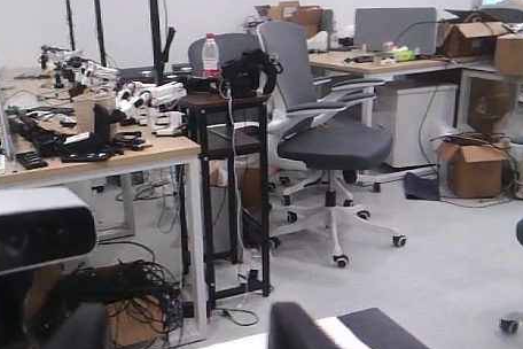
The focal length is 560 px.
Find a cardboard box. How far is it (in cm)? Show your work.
Position in the image: (459, 38)
Edges: (472, 23), (472, 55)
Size in pixels = 55 − 23 = 32 px
Actual size ≈ 18.7 cm
Distance = focal length × actual size ÷ size in pixels = 560 × 18.7 ÷ 32 = 327.2 cm
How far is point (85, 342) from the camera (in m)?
0.097
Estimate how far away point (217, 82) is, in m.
2.145
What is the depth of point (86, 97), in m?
2.030
